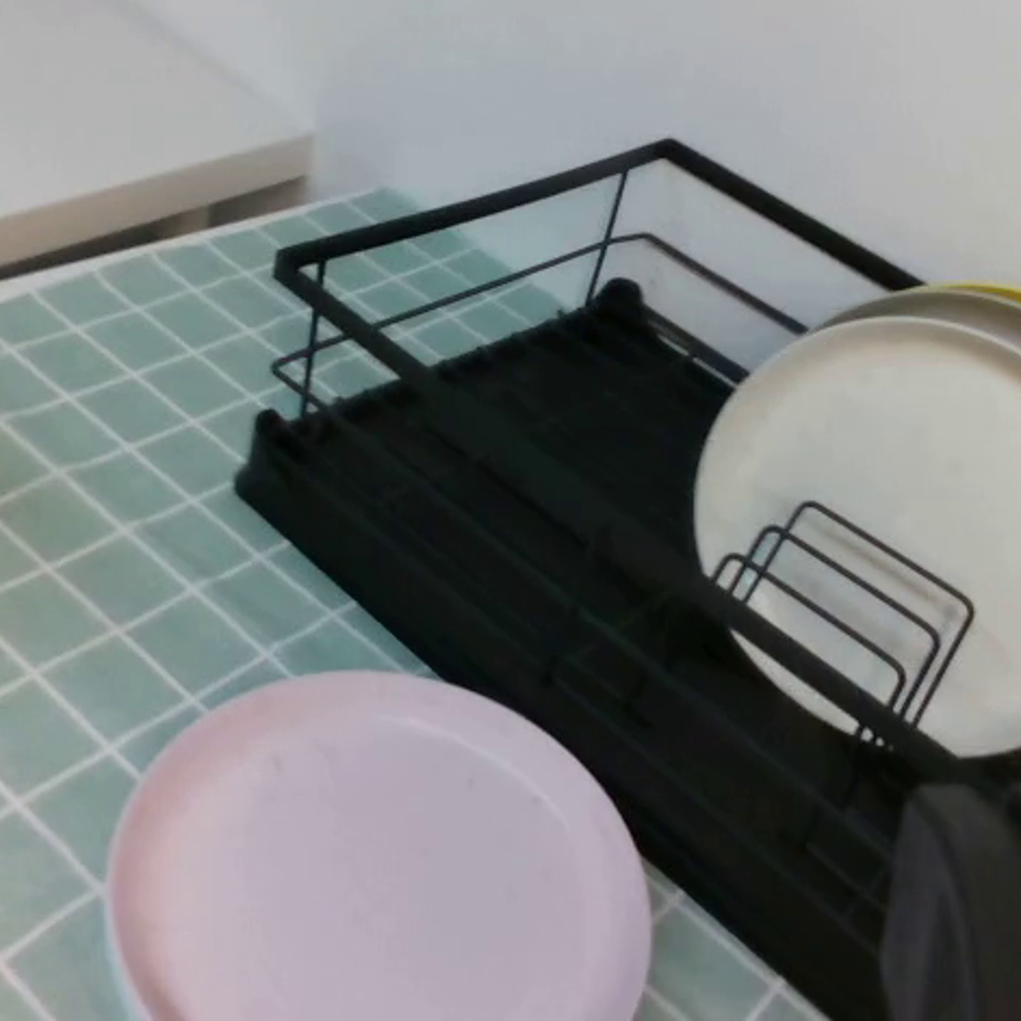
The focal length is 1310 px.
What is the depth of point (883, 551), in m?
0.531
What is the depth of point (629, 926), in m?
0.469
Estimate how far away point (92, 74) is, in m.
0.903
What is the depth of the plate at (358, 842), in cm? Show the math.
True span: about 18.7 cm
Edge pixels: (113, 846), (631, 846)
Apparent span = 631 - 113 = 518 px
Distance from the camera = focal length * true span / apparent span = 1310 * 18.7 / 518 = 47.3 cm
